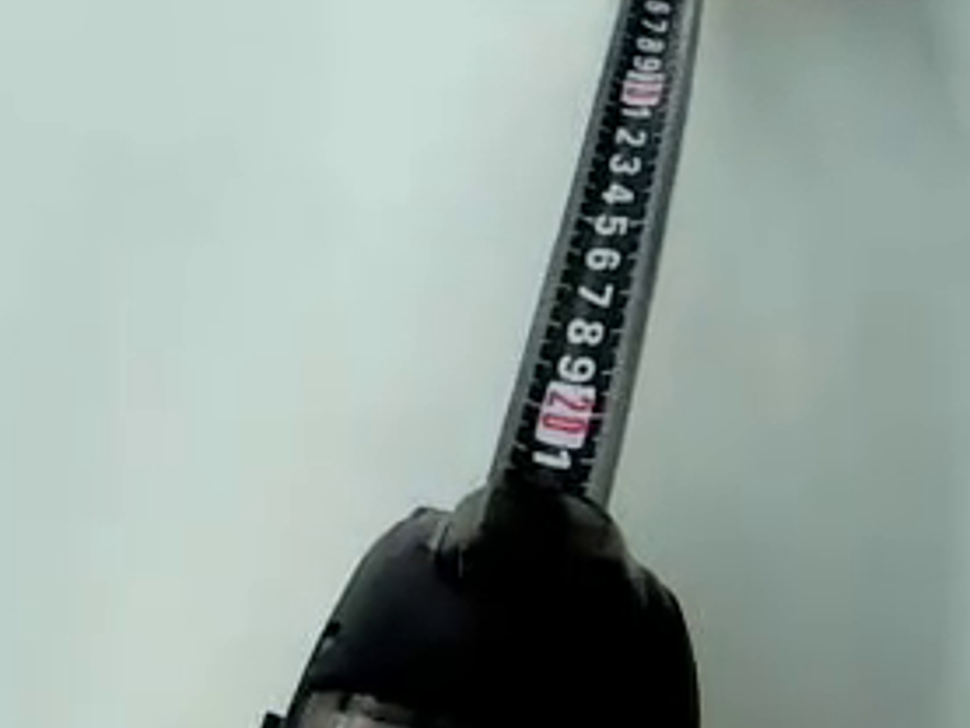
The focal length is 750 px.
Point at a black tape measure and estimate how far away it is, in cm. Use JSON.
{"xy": [576, 379], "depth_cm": 16.3}
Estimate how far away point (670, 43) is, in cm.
20.7
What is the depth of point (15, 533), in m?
0.15
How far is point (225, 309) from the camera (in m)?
0.17
